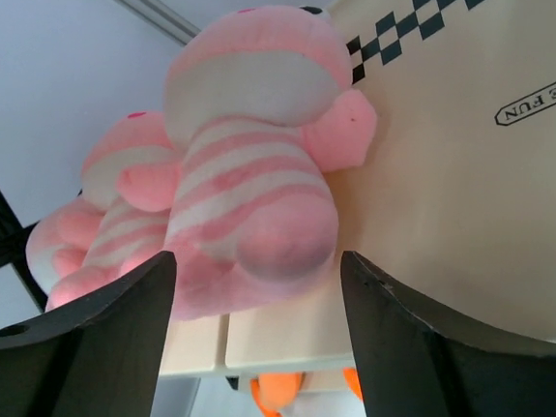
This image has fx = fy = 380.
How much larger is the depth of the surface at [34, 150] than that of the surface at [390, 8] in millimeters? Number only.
288
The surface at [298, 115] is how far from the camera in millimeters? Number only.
182
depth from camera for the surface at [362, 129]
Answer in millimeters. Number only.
181
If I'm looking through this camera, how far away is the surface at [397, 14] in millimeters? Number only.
223
